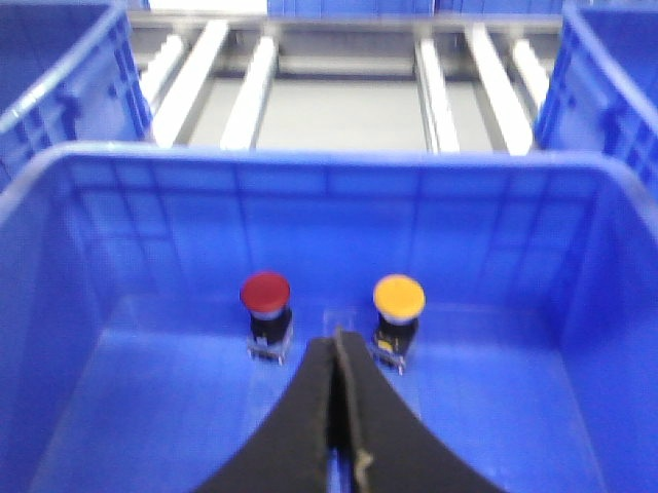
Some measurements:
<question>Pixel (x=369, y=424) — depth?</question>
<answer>0.077 m.</answer>
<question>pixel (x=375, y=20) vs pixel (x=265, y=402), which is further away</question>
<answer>Pixel (x=375, y=20).</answer>
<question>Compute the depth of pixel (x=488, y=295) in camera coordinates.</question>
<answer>0.459 m.</answer>
